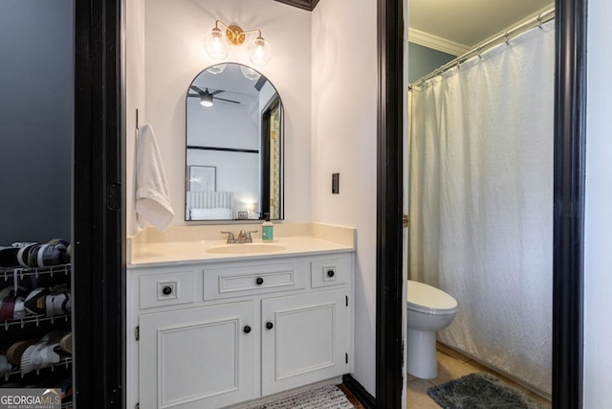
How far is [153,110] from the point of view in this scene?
1706 millimetres

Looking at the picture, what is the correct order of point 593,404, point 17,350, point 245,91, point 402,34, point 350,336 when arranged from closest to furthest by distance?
point 593,404, point 17,350, point 402,34, point 350,336, point 245,91

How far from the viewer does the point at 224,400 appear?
4.35 ft

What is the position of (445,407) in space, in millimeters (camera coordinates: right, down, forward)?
(746, 1087, 1474)

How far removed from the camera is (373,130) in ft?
4.79

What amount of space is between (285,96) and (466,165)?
4.66 feet

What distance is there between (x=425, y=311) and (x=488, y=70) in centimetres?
163

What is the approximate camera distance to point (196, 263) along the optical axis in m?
1.27

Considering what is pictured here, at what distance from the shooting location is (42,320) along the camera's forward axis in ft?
3.52

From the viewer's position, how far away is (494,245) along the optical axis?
1827 mm

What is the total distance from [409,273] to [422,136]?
1.20m

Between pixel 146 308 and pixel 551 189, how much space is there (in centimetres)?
217

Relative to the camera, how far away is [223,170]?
1.90 m

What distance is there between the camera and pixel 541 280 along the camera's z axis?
160 cm

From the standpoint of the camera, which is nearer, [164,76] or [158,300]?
[158,300]

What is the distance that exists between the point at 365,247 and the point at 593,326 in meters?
0.91

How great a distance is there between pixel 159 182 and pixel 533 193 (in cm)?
206

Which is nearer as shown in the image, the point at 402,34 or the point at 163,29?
the point at 402,34

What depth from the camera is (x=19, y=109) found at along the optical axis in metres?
1.06

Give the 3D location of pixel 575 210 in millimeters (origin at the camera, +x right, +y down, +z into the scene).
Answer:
(710, 15, 725)

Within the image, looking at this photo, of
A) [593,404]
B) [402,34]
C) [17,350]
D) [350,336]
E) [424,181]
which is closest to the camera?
[593,404]

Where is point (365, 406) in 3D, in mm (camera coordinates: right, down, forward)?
(317, 1069, 1455)
